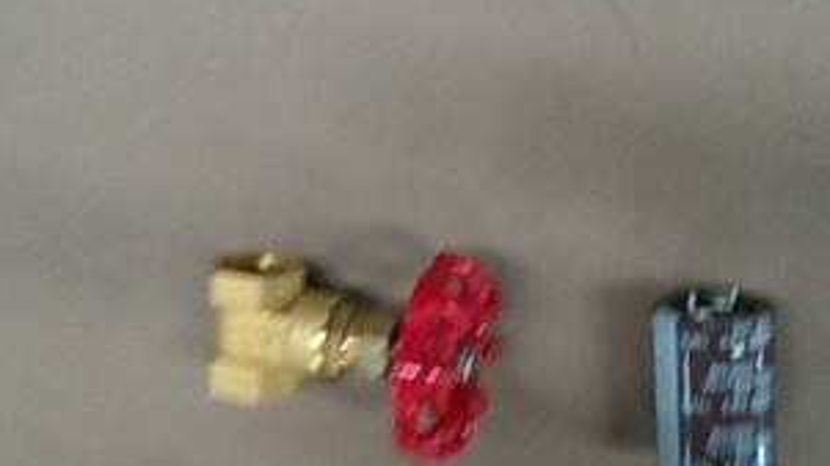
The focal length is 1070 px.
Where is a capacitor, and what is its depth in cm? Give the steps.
Location: (712, 329)
Opposite edges: (657, 392), (773, 392)
Span in the image = 773 - 657 = 116 px
True span: about 2.7 cm
Distance from the camera = focal length * true span / span in the image = 1070 * 2.7 / 116 = 24.9 cm
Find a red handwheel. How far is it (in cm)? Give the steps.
Location: (442, 348)
Opposite edges: (424, 458), (464, 258)
Span in the image = sqrt((464 - 424)^2 + (458 - 258)^2) = 204 px
True span: about 4.8 cm
Distance from the camera = focal length * true span / span in the image = 1070 * 4.8 / 204 = 25.2 cm
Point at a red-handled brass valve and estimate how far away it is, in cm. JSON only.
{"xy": [285, 329], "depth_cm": 26.8}
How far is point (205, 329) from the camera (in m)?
0.29
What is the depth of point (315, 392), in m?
0.30
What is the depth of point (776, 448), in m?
0.27
